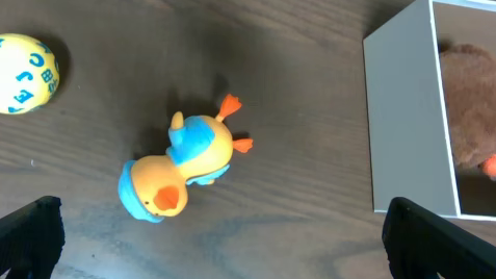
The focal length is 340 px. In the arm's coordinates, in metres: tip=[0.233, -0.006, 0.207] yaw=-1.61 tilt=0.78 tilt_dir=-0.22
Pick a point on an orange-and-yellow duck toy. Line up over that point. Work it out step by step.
Orange-and-yellow duck toy: at (157, 177)
Spot straight below the gripper: (177, 207)
Offset right in the image ≈ -0.016 m
Offset up in the image ≈ 0.021 m
Image right, in the arm's axes = (cos(yaw), sin(yaw)) = (cos(-1.61), sin(-1.61)) = (-0.039, -0.999)
Image up, in the arm's axes = (-sin(yaw), cos(yaw)) = (0.999, -0.039)
Move = offset right * image right + offset up * image up = -0.016 * (-0.039, -0.999) + 0.021 * (0.999, -0.039) = (0.022, 0.015) m
New position = tip + move = (0.233, -0.006) + (0.022, 0.015) = (0.255, 0.009) m
Distance to move = sqrt(0.022^2 + 0.015^2) = 0.027 m
Lined up before the move (within 0.02 m)? 0.027 >= 0.02, so no
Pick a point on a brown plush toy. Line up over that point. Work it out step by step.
Brown plush toy: at (480, 80)
Spot straight below the gripper: (177, 207)
Offset right in the image ≈ 0.257 m
Offset up in the image ≈ 0.108 m
Image right, in the arm's axes = (cos(yaw), sin(yaw)) = (cos(-1.61), sin(-1.61)) = (-0.039, -0.999)
Image up, in the arm's axes = (-sin(yaw), cos(yaw)) = (0.999, -0.039)
Move = offset right * image right + offset up * image up = 0.257 * (-0.039, -0.999) + 0.108 * (0.999, -0.039) = (0.098, -0.261) m
New position = tip + move = (0.233, -0.006) + (0.098, -0.261) = (0.331, -0.267) m
Distance to move = sqrt(0.098^2 + (-0.261)^2) = 0.279 m
Lined up before the move (within 0.02 m)? 0.279 >= 0.02, so no
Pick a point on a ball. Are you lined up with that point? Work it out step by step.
Ball: at (11, 68)
Spot straight below the gripper: (177, 207)
Offset right in the image ≈ -0.128 m
Offset up in the image ≈ 0.096 m
Image right, in the arm's axes = (cos(yaw), sin(yaw)) = (cos(-1.61), sin(-1.61)) = (-0.039, -0.999)
Image up, in the arm's axes = (-sin(yaw), cos(yaw)) = (0.999, -0.039)
Move = offset right * image right + offset up * image up = -0.128 * (-0.039, -0.999) + 0.096 * (0.999, -0.039) = (0.101, 0.124) m
New position = tip + move = (0.233, -0.006) + (0.101, 0.124) = (0.334, 0.118) m
Distance to move = sqrt(0.101^2 + 0.124^2) = 0.160 m
Lined up (within 0.02 m)? 0.160 >= 0.02, so no
